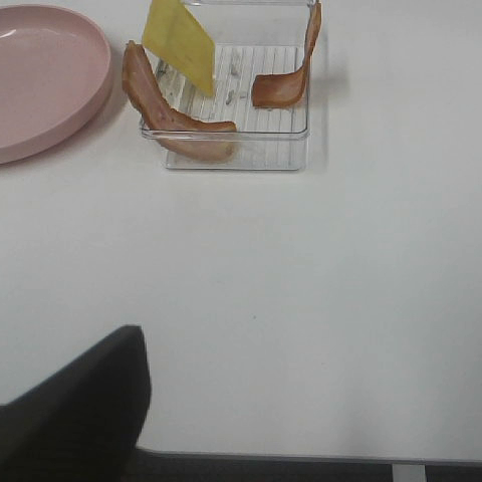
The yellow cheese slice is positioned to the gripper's left.
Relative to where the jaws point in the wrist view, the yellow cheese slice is 6.5 centimetres up.
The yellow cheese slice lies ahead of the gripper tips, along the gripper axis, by 38.4 centimetres.
